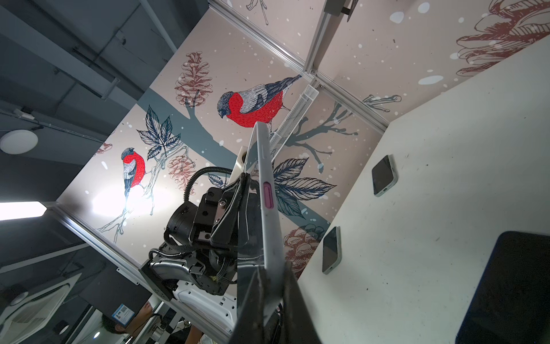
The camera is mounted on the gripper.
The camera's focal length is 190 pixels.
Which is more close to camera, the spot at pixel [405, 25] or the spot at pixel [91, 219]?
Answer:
spot at pixel [405, 25]
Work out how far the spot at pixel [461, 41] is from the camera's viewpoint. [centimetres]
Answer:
46.3
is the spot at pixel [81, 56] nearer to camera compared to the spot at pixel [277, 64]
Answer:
No
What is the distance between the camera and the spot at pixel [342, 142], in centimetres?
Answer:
85.1
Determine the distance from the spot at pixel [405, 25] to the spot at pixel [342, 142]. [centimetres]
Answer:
42.5
